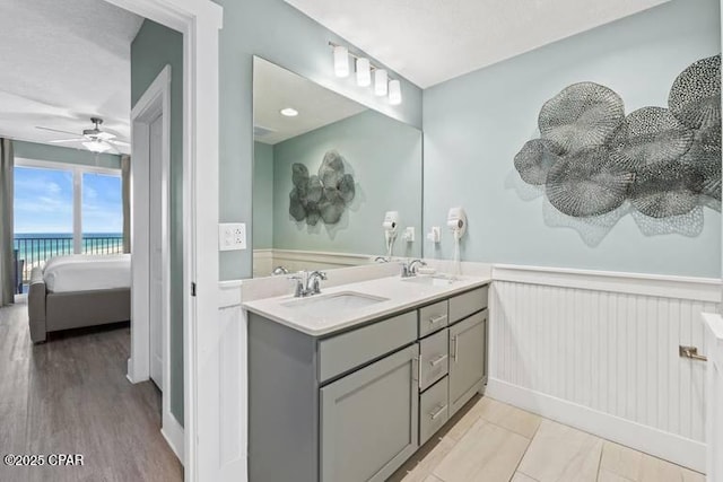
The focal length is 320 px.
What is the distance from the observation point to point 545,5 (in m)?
1.71

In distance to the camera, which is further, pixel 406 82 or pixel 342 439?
pixel 406 82

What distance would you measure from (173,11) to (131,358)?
95.9 inches

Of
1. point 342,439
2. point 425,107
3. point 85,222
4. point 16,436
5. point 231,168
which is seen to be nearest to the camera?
point 342,439

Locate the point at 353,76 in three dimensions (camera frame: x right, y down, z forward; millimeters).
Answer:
(-54, -1054, 2070)

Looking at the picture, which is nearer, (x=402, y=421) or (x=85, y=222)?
(x=402, y=421)

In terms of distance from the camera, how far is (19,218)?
525cm

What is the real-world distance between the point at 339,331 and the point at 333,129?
1.33 meters

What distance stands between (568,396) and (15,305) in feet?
23.3

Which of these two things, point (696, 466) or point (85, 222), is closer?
point (696, 466)

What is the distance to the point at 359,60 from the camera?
2.01 m

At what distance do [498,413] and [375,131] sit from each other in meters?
2.07

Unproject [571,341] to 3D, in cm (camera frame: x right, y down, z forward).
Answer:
(127, 61, 197)

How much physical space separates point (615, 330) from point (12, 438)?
3.40 meters

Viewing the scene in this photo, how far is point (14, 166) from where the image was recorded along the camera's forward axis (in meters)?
4.85

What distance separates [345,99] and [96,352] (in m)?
3.27

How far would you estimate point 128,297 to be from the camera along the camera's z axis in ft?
12.2

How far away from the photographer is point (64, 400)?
2.21m

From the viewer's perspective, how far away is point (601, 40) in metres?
1.86

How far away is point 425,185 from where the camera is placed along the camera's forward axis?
2652mm

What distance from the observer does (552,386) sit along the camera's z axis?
2.03 m

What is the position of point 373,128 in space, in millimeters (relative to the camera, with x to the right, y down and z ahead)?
(84, -803, 2303)

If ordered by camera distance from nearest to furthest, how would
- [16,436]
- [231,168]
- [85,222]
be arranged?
[231,168], [16,436], [85,222]
